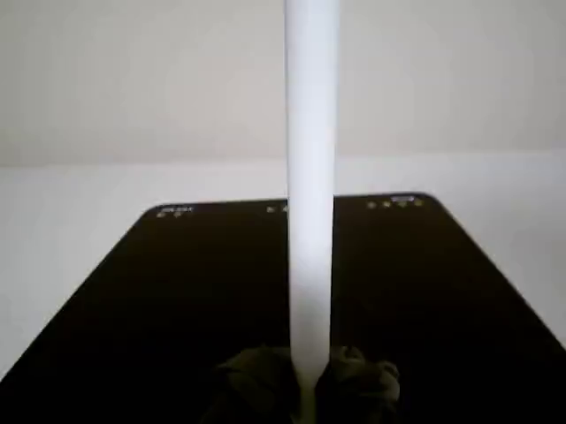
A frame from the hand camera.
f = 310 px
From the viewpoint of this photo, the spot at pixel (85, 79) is 0.38 meters away.
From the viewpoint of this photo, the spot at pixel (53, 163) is 0.43 meters away.
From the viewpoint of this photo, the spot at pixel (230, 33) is 0.35 meters away.
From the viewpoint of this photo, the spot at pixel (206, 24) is 0.34 meters away.
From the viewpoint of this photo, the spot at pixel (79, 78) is 0.38 meters away.
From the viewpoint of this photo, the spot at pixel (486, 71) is 0.35 meters away.
